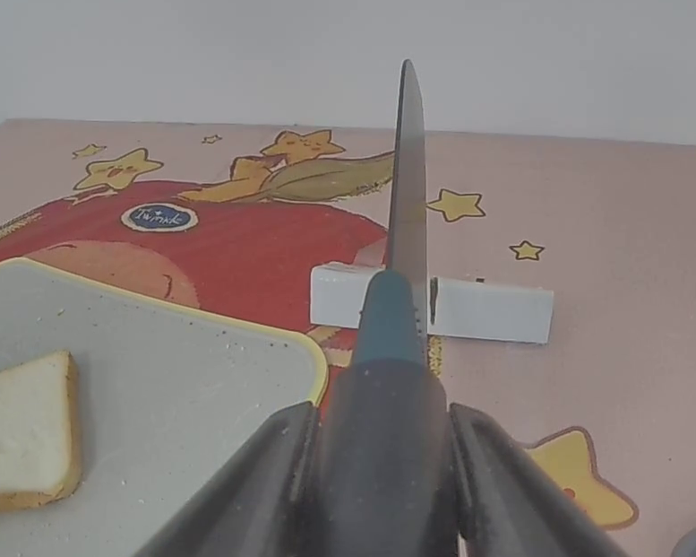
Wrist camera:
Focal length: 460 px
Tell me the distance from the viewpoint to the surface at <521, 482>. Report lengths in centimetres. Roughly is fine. That's 7 cm.
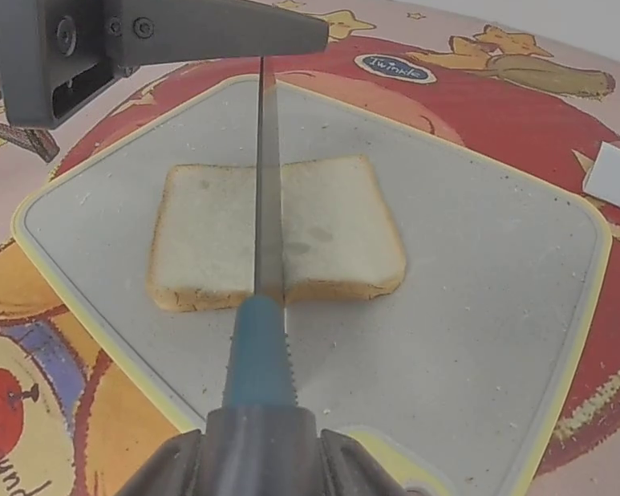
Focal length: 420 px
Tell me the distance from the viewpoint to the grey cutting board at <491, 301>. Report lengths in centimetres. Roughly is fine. That's 16 cm.
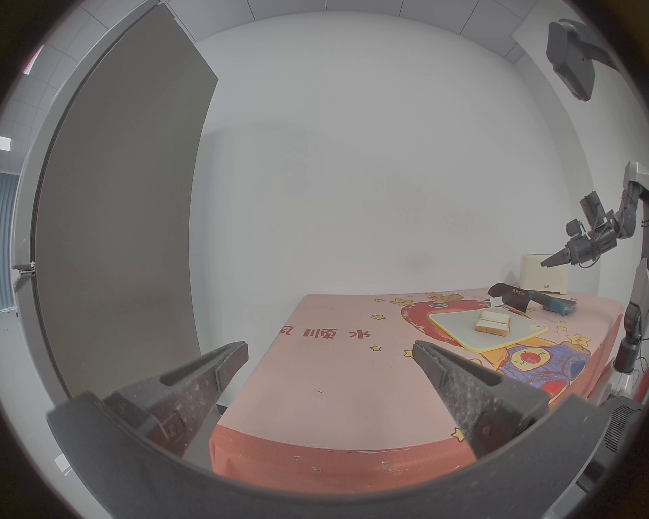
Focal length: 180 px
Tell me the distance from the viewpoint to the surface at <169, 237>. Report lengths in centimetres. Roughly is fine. That's 41 cm.
